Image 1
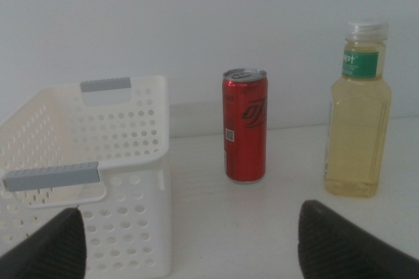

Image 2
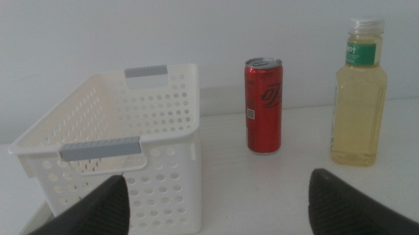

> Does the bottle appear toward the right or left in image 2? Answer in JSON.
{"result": "right"}
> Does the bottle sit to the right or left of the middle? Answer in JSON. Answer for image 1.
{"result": "right"}
